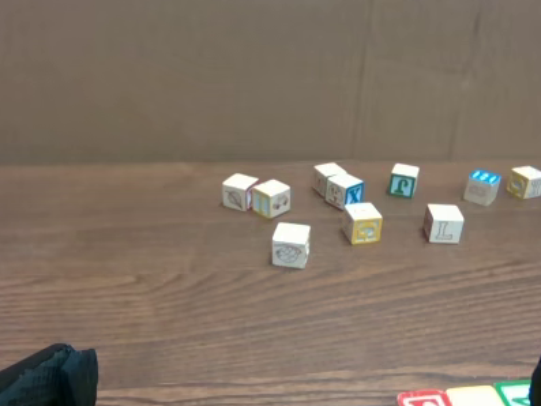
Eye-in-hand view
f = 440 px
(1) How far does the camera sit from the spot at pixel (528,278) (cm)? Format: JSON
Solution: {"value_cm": 39.0}
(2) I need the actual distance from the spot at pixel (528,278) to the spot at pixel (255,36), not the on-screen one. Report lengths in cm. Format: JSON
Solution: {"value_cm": 41.0}
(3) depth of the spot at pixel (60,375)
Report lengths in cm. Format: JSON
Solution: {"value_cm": 8.8}
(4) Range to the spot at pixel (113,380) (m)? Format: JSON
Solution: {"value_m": 0.296}
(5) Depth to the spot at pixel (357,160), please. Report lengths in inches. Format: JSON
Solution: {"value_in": 25.0}
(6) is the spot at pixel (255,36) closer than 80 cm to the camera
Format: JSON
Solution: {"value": true}
